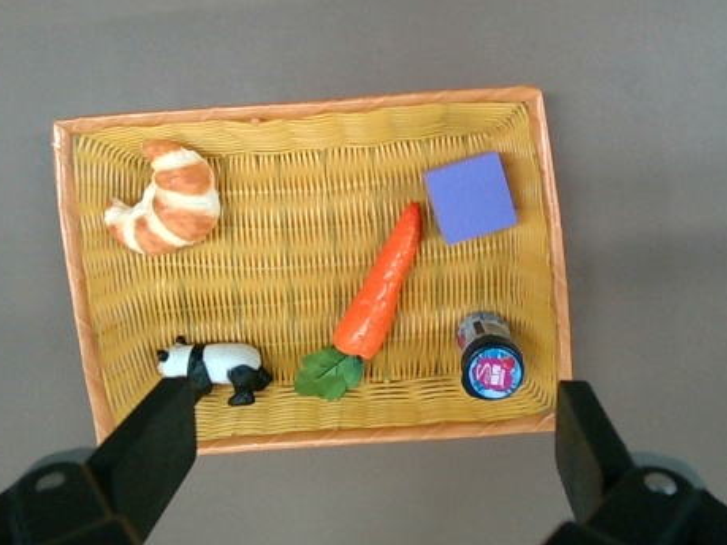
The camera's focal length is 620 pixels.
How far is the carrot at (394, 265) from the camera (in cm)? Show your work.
True size ≈ 13.5 cm
Edges: (350, 354), (421, 212)
Size in the image = √((421 − 350)² + (354 − 212)²) = 159 px
Depth = focal length × true size ÷ size in the image = 620 × 13.5 ÷ 159 = 52.6 cm
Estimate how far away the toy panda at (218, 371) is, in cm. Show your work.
True size ≈ 9.7 cm
Edges: (159, 364), (272, 379)
Size in the image = √((272 − 159)² + (379 − 364)²) = 114 px
Depth = focal length × true size ÷ size in the image = 620 × 9.7 ÷ 114 = 52.8 cm
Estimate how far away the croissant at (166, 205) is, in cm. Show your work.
True size ≈ 9.5 cm
Edges: (140, 252), (195, 154)
Size in the image = √((195 − 140)² + (252 − 154)²) = 112 px
Depth = focal length × true size ÷ size in the image = 620 × 9.5 ÷ 112 = 52.6 cm
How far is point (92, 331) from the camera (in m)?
0.50
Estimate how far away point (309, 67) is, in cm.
54.9
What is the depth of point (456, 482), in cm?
57.4
